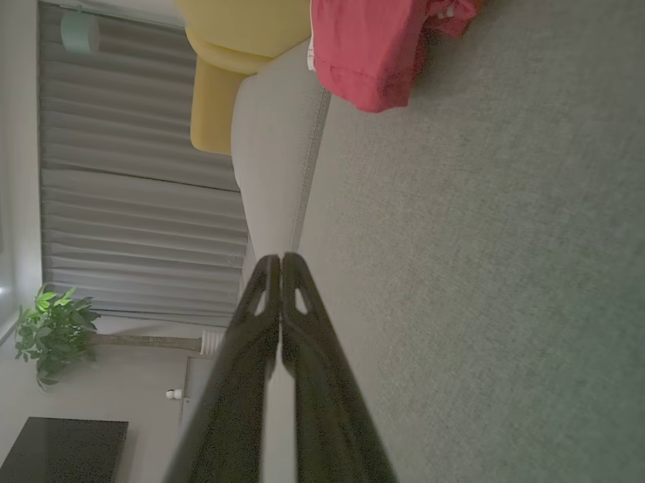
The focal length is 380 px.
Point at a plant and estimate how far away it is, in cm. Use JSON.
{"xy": [55, 333], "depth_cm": 338.5}
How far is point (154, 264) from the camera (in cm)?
418.2
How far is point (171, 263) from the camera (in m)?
4.226
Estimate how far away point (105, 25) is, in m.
3.403
